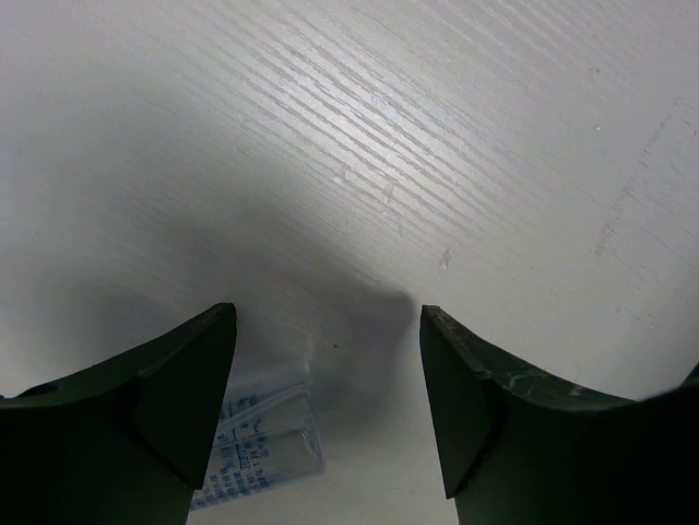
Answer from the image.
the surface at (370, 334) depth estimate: 16.2 centimetres
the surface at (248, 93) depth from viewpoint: 13.7 centimetres
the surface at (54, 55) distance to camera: 12.7 centimetres
